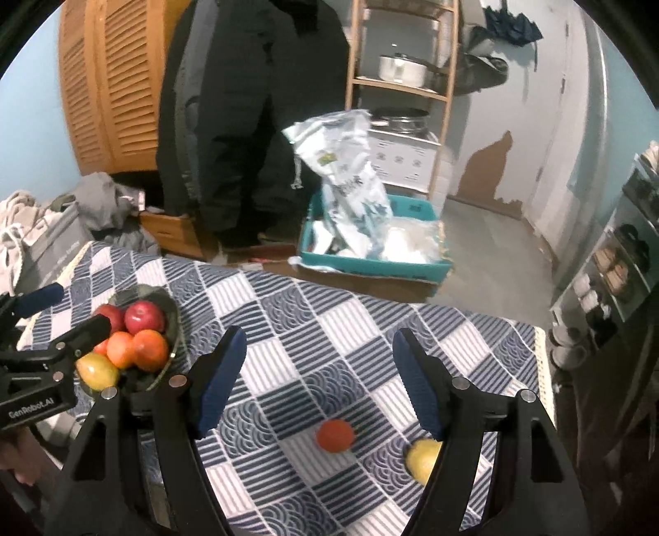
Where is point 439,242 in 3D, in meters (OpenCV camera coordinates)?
(0.256, -0.052, 0.495)

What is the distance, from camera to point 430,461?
21.0cm

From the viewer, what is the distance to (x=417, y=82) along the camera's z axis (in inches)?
22.13

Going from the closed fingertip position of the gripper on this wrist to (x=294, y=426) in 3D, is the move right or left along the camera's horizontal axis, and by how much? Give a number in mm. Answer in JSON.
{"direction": "left", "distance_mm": 34}

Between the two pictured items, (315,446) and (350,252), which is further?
(350,252)

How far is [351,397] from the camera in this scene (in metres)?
0.327

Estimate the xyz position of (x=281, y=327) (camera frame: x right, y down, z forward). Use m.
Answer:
(-0.059, 0.096, 0.392)

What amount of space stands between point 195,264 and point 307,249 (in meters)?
0.254

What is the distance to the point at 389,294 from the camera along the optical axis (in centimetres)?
60.1

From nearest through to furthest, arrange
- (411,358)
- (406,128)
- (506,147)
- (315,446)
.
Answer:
(411,358), (315,446), (406,128), (506,147)

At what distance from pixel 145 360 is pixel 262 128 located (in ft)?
1.765

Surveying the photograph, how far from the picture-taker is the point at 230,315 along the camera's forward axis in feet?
1.273

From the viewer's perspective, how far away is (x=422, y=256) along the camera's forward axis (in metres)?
0.556

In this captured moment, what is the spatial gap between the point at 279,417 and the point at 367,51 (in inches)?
42.93

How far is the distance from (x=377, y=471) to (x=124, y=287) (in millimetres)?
585

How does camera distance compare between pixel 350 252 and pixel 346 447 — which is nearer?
pixel 346 447

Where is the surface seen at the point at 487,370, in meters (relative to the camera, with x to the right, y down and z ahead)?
(0.285, 0.175, 0.336)

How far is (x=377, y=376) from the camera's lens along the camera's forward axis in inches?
13.72

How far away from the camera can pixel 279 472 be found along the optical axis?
0.239 meters

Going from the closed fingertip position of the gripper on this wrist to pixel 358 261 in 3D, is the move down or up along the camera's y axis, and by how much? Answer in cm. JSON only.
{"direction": "up", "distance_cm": 4.8}

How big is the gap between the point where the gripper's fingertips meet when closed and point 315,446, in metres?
0.244

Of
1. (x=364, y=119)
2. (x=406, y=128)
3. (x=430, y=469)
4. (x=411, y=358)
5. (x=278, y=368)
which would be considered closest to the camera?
(x=411, y=358)

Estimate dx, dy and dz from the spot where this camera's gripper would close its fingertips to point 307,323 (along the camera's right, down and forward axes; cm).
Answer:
(-1.9, 5.4, 27.2)

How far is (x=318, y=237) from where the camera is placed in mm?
626

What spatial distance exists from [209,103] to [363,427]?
0.677 metres

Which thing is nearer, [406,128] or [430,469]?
[430,469]

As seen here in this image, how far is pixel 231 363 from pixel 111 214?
958mm
